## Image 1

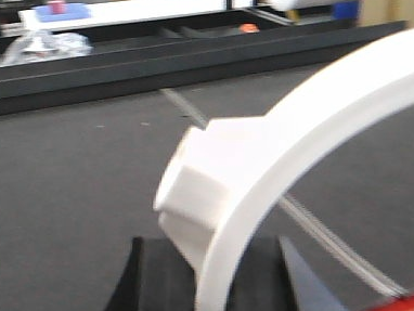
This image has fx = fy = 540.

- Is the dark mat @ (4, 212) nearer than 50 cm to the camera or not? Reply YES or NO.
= NO.
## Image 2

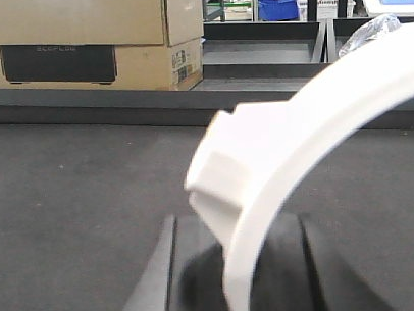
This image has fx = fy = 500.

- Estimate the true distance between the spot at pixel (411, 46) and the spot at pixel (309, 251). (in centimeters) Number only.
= 4.1
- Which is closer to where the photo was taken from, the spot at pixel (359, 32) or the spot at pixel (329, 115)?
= spot at pixel (329, 115)
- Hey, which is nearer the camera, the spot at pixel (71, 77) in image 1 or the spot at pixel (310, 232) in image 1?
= spot at pixel (310, 232) in image 1
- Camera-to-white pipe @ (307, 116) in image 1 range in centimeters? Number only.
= 10.0
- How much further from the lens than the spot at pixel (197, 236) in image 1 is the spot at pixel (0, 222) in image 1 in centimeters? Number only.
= 70.4
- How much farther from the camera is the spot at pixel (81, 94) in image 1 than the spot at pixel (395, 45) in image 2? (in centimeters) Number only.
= 115.3
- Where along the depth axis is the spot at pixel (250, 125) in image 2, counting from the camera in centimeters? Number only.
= 9.4
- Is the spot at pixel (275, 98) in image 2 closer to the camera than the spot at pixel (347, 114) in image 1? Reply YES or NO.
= NO.
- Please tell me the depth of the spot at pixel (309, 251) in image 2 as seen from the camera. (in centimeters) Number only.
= 9.3
